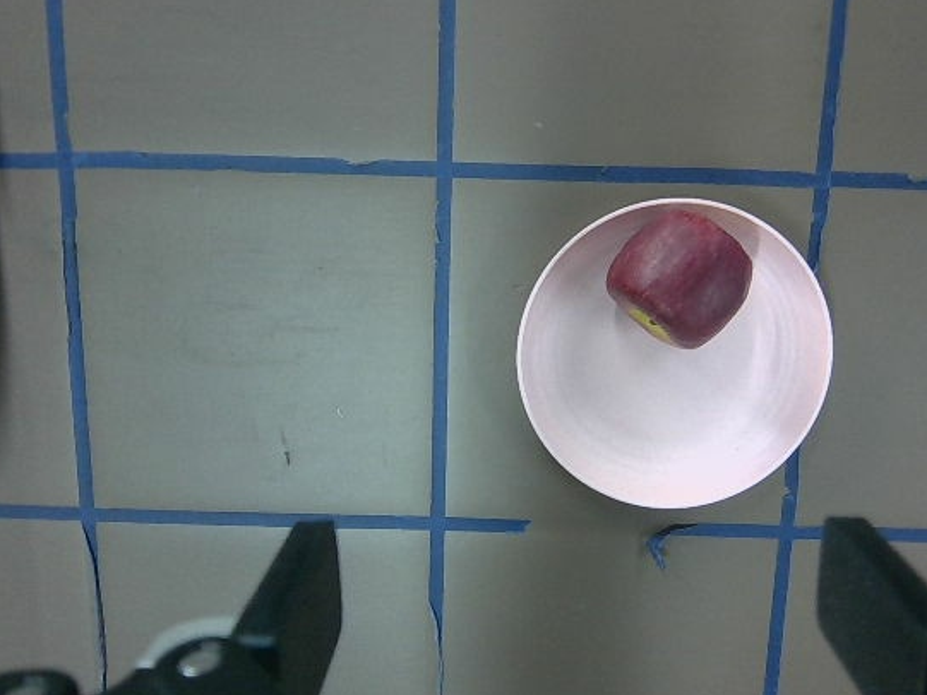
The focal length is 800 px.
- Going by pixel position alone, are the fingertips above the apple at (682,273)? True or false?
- False.
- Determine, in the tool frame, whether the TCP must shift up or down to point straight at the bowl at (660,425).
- Move the gripper down.
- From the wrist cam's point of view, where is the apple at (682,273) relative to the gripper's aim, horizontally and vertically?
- Just 2.8 in right and 0.8 in up.
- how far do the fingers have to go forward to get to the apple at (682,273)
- Around 11.4 in to go.
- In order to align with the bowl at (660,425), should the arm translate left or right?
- For the bowl at (660,425), it's right.
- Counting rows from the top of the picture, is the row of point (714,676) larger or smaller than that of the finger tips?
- The row number is larger for point (714,676).
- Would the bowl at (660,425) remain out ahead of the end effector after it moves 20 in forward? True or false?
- false
